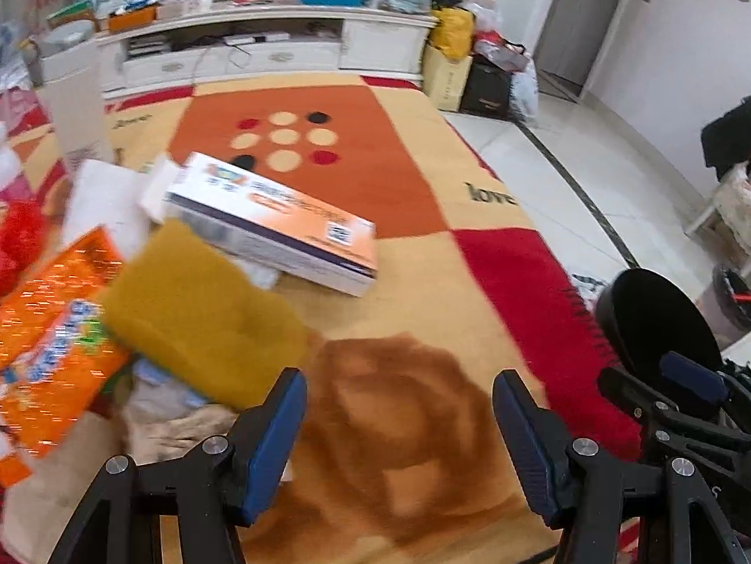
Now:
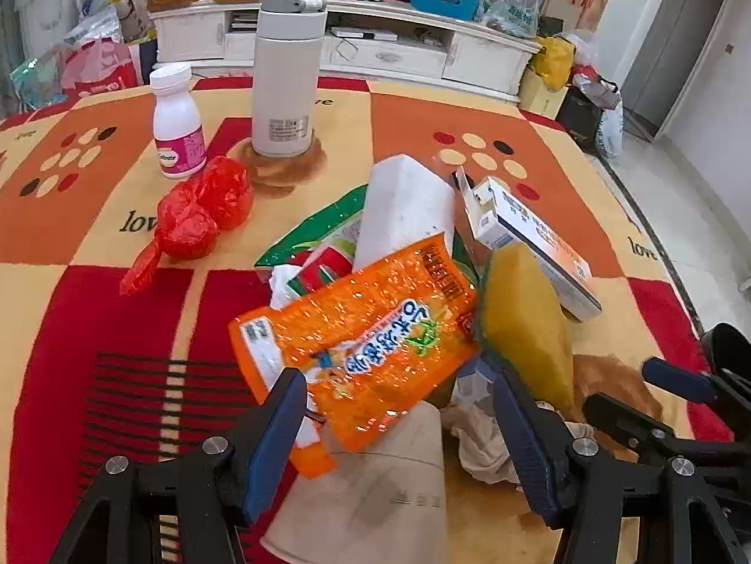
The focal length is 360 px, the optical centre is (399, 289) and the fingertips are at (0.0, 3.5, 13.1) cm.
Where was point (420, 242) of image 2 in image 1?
[82, 239]
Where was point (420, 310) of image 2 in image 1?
[88, 308]
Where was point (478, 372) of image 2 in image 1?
[148, 364]
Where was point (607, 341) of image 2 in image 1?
[397, 317]
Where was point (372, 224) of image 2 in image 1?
[62, 233]
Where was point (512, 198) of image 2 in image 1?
[228, 170]
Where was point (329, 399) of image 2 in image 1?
[16, 411]
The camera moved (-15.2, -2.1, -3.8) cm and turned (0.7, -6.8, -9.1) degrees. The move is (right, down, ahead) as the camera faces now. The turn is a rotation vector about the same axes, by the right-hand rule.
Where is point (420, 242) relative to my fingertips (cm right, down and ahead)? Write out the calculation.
Same point in image 1: (82, 239)
Lens distortion: too large to triangulate
Depth ~ 18.2 cm
Right of the camera = (x - centre x) * depth / focal length = (420 - 399) * 18.2 / 360 = 1.1 cm
Down from the camera = (y - centre y) * depth / focal length = (242 - 289) * 18.2 / 360 = -2.4 cm
Offset = (right, down, depth) - fingertips = (1.1, -2.4, 18.2) - (0.0, 3.5, 13.1) = (1.1, -5.9, 5.1) cm
Would closing now pinch that exact spot? no
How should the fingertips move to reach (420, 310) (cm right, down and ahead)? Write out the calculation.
Same point in image 1: (88, 308)
Lens distortion: too large to triangulate
Depth ~ 16.7 cm
Right of the camera = (x - centre x) * depth / focal length = (420 - 399) * 16.7 / 360 = 1.0 cm
Down from the camera = (y - centre y) * depth / focal length = (310 - 289) * 16.7 / 360 = 1.0 cm
Offset = (right, down, depth) - fingertips = (1.0, 1.0, 16.7) - (0.0, 3.5, 13.1) = (1.0, -2.5, 3.6) cm
Would closing now pinch that exact spot? no
